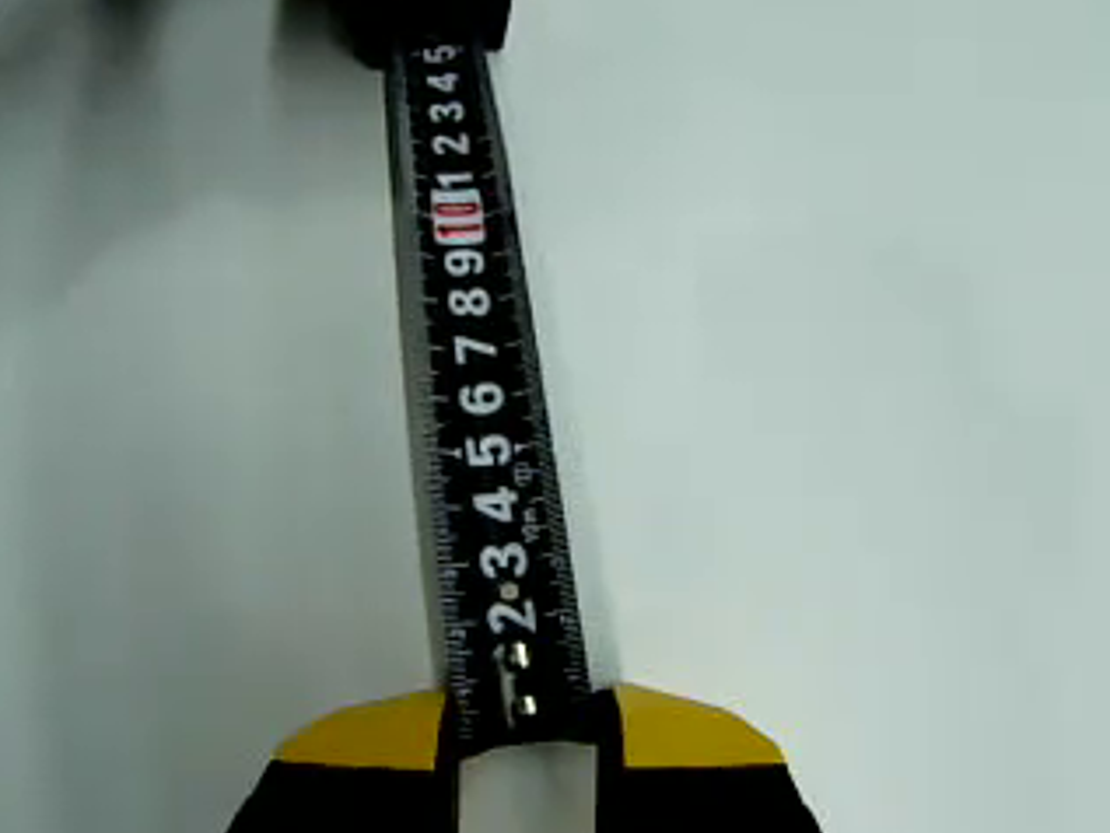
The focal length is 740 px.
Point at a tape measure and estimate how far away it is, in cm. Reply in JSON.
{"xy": [516, 677], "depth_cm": 10.7}
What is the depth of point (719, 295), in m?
0.151
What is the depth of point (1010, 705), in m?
0.115
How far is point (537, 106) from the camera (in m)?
0.173
